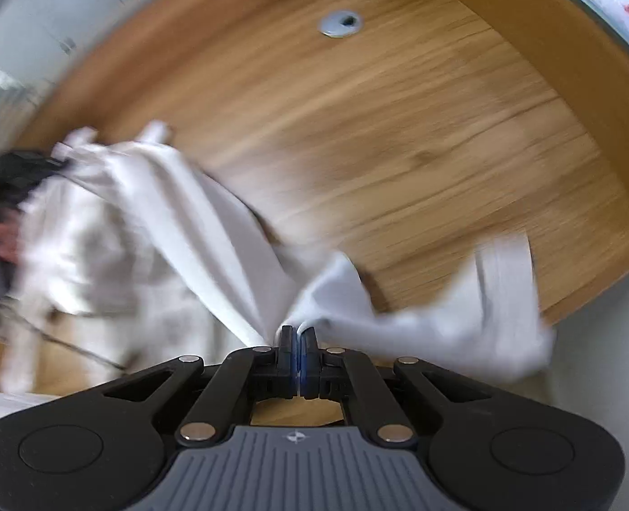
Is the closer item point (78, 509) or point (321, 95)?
point (78, 509)

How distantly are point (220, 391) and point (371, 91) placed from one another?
38.1 cm

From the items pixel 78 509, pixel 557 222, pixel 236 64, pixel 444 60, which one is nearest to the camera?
pixel 78 509

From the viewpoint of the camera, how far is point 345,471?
1.79 inches

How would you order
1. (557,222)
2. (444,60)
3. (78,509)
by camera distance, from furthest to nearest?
1. (444,60)
2. (557,222)
3. (78,509)

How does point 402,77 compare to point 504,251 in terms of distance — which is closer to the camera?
point 504,251

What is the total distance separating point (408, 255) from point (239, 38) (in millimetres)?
444

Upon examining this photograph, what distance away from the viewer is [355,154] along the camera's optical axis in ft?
1.144

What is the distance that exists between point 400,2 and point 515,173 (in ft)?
1.002

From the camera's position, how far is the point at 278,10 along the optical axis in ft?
1.458

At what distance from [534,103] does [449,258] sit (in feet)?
0.693

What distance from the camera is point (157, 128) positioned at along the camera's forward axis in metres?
0.455

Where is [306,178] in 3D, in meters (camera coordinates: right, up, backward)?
(-0.008, 0.081, -0.355)

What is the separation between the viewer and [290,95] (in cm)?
40.1

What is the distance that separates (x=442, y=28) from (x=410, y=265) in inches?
12.54

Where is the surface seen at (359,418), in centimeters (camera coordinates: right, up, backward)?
(0.9, -3.2, -6.1)

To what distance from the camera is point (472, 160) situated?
30.4cm

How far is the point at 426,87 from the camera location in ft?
1.119

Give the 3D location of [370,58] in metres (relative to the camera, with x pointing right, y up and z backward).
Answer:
(0.074, 0.248, -0.376)

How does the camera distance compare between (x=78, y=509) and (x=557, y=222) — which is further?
(x=557, y=222)

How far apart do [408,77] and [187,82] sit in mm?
353

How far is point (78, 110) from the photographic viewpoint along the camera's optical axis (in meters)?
0.478

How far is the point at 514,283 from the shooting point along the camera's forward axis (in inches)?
10.08
